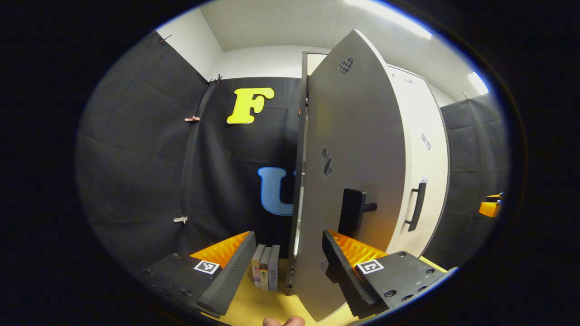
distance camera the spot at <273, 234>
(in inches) 31.3
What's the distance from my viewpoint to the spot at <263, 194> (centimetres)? 81.3
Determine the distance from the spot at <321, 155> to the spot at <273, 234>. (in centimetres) 74.9
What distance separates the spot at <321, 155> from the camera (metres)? 0.271
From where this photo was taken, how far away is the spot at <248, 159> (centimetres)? 82.5
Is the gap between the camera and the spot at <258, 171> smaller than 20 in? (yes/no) no
